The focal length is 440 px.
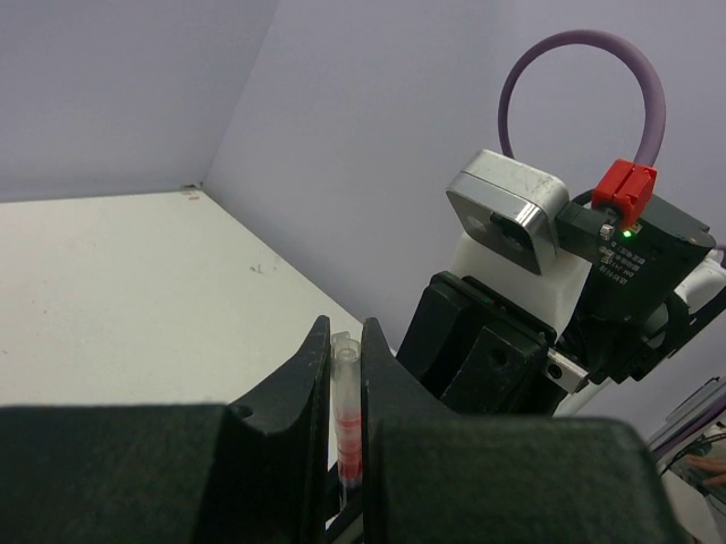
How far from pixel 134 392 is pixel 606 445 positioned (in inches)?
22.01

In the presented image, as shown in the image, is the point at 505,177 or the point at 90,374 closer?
the point at 505,177

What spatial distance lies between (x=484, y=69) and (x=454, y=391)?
0.71m

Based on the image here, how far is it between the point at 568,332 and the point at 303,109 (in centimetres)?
78.9

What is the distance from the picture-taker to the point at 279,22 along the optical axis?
872 millimetres

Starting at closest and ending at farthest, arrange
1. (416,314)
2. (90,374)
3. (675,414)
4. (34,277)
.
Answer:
(416,314) < (90,374) < (34,277) < (675,414)

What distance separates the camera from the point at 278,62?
0.89 metres

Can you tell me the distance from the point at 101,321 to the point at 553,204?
57.5cm

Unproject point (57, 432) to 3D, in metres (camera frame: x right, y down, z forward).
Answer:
(-0.026, 0.013, 0.036)

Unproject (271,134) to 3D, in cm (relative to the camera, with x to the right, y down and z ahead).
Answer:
(-20.7, -29.8, 93.0)

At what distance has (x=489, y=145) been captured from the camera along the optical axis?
767 mm

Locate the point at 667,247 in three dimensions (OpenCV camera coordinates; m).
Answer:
(0.136, -0.013, 0.199)

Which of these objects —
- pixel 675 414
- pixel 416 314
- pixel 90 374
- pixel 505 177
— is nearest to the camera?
pixel 505 177

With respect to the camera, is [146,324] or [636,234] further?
[146,324]

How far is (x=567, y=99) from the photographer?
0.70 meters

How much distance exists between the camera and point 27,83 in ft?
1.92

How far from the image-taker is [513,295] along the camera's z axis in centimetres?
19.0

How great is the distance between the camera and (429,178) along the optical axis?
82.0 centimetres

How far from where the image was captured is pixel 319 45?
0.85 m

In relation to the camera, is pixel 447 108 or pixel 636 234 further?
pixel 447 108

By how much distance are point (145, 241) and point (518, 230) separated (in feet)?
2.34

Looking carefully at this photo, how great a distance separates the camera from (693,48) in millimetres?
628

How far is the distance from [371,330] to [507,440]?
0.10 m
